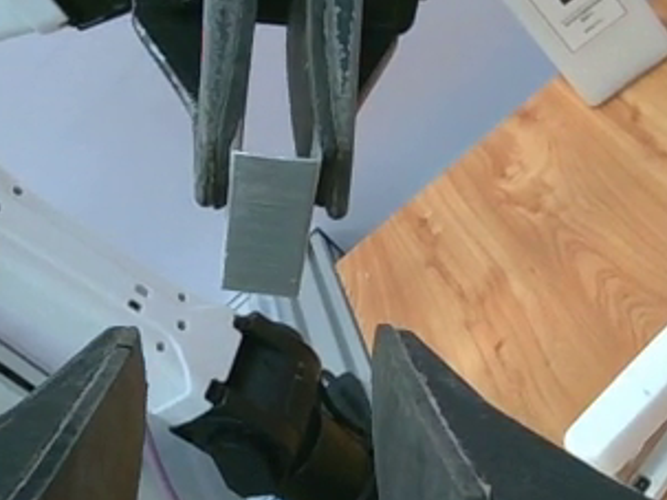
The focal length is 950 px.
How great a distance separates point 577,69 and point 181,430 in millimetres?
388

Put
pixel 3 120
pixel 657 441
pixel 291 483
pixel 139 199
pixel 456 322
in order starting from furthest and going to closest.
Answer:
1. pixel 139 199
2. pixel 3 120
3. pixel 456 322
4. pixel 291 483
5. pixel 657 441

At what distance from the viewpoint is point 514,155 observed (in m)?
0.760

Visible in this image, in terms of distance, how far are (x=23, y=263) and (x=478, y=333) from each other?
316 millimetres

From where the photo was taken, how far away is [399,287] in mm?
752

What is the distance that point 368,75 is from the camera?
0.186 metres

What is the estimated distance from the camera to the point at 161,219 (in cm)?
85.6

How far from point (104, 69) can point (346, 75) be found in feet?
2.214

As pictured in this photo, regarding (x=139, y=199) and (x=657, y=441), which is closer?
(x=657, y=441)

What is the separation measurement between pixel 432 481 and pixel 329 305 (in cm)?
70.6

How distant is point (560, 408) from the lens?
0.569 meters

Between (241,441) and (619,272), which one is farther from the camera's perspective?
(619,272)

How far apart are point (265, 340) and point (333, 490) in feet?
0.358

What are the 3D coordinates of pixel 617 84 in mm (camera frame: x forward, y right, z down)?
(713, 207, -122)

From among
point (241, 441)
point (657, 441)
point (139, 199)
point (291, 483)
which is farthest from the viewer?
point (139, 199)

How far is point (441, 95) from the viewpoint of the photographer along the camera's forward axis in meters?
0.836

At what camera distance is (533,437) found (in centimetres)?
9.7

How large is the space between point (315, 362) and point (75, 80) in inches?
13.72

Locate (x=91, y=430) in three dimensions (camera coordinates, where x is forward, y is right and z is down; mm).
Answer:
(100, -26, 19)

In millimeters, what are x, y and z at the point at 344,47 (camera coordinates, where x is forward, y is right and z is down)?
(142, 1, -30)

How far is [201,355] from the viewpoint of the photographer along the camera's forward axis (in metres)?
0.531

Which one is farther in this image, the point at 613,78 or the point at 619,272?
the point at 613,78

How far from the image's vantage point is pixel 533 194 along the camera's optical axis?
0.713 meters
